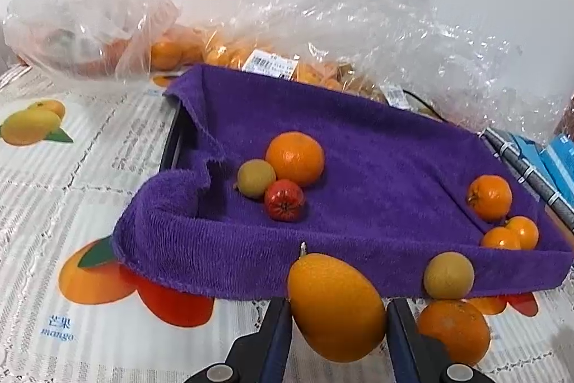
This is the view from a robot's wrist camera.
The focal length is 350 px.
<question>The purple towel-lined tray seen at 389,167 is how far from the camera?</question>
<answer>about 312 mm</answer>
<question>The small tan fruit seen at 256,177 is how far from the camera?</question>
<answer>about 202 mm</answer>
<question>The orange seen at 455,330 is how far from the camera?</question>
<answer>about 157 mm</answer>
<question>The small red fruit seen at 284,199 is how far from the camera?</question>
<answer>about 197 mm</answer>
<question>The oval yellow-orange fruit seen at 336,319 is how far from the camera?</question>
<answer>about 111 mm</answer>
